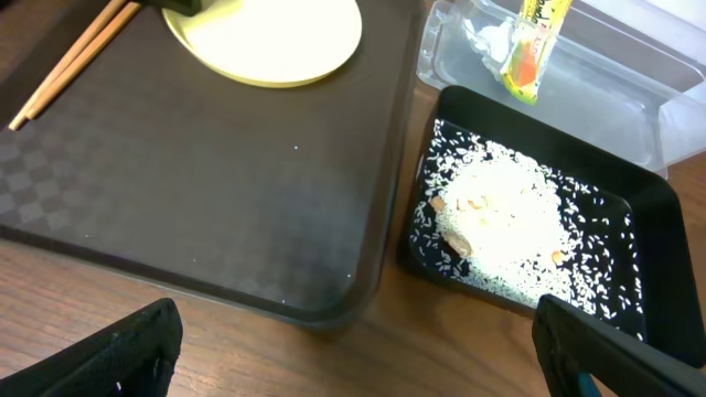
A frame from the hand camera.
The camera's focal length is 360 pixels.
forward gap from fingertips along the gripper's axis to the black tray near 204,181: 7.2 inches.
the yellow plate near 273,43 forward offset from fingertips along the gripper's axis: 11.9 inches.
the black tray near 204,181 offset from gripper (L/R): Left: 4.5 inches.
tool-frame planar fingertip move to the yellow plate: Left: 3.0 inches, up: 2.5 inches.
